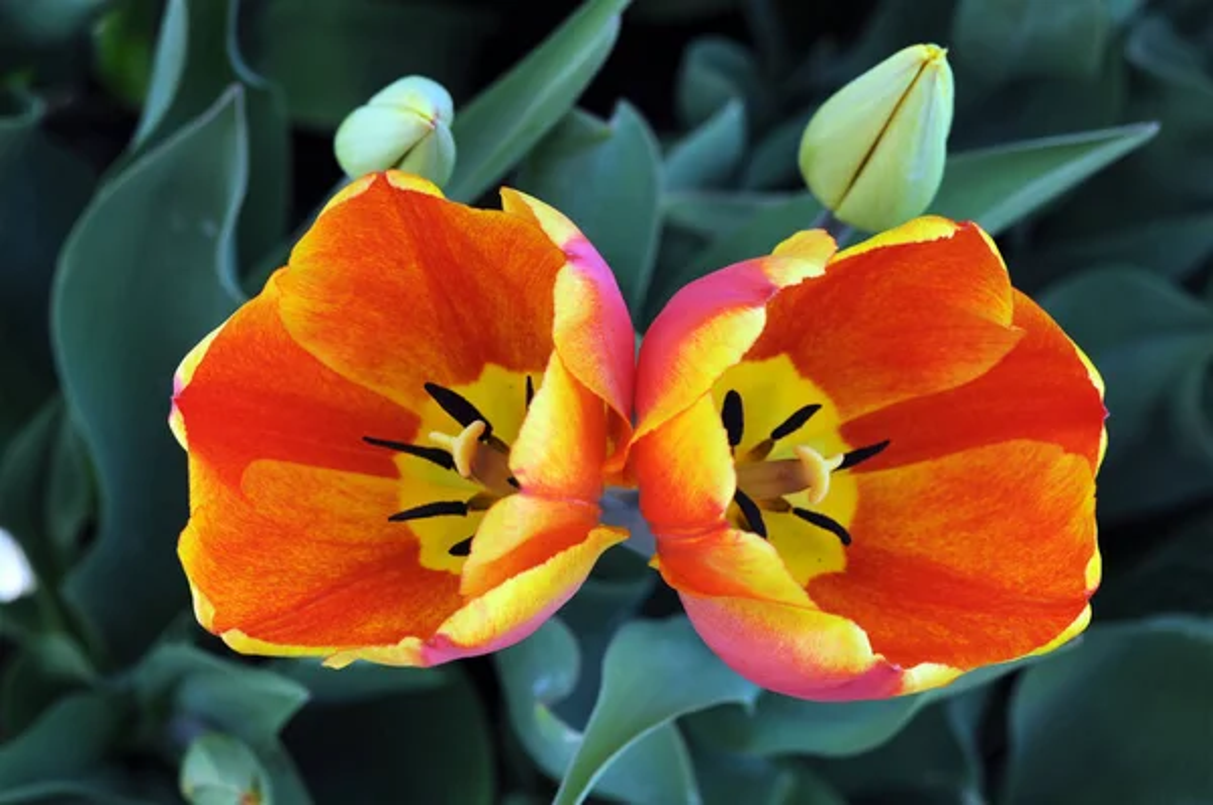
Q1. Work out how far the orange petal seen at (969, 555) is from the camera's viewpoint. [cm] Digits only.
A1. 36.5

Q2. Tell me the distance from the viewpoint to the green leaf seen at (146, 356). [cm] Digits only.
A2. 43.8

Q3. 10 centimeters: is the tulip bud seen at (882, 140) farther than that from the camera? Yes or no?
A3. yes

